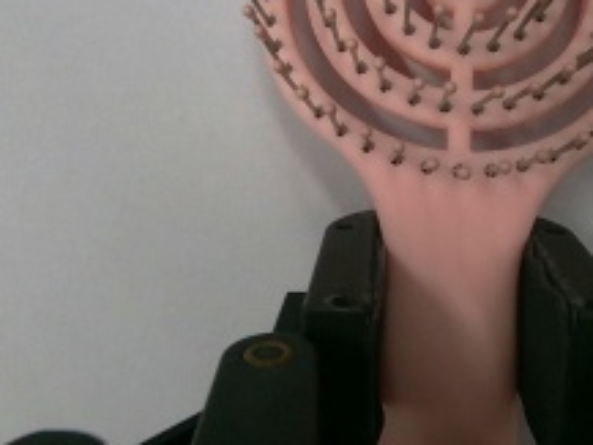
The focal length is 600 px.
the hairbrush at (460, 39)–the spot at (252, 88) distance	5 cm
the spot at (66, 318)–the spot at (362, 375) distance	7 cm
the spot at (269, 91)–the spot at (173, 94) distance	2 cm
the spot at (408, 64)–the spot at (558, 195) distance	4 cm
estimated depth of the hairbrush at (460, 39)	7 cm
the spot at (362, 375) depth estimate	7 cm
